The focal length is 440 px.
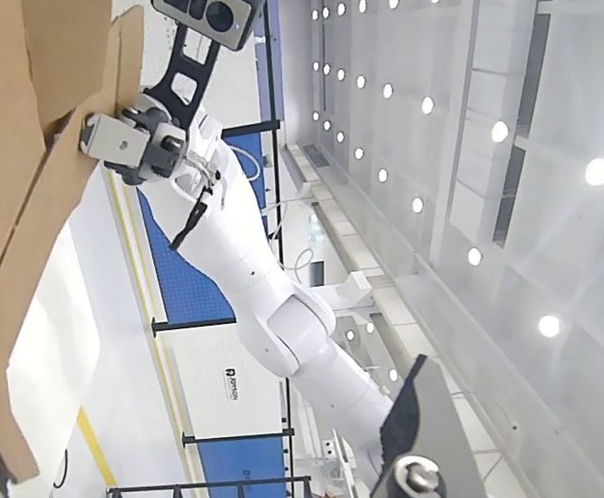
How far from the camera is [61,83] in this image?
15.5 cm

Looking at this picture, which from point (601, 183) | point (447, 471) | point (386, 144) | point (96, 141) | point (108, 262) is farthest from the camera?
point (386, 144)

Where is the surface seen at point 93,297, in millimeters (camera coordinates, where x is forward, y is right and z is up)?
(2279, -1155, -250)

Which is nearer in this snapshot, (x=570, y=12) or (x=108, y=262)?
(x=108, y=262)

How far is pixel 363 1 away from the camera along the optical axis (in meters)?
6.55

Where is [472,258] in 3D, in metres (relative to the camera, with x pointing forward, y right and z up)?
(5.121, 1.756, -0.125)

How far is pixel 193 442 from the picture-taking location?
12.216ft

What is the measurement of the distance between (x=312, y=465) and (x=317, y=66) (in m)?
5.29

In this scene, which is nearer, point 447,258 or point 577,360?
point 577,360

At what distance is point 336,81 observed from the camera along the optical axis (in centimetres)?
684.3

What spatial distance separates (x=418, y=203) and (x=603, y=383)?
2872mm

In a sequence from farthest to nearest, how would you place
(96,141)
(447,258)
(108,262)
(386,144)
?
(386,144)
(447,258)
(108,262)
(96,141)

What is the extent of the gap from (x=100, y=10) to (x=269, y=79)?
115.87 inches

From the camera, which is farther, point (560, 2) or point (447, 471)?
point (560, 2)

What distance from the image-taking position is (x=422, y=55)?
5.77m

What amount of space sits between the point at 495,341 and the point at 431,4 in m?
3.65

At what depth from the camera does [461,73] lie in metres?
5.18

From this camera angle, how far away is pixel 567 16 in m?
4.06

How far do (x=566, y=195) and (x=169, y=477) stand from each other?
13.024 ft

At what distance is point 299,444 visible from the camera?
14.249 ft

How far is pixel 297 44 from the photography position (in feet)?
21.61

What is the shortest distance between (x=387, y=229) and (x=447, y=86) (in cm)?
187.8

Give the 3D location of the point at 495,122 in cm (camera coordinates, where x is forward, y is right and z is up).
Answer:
(481.5, 176.3, 113.8)
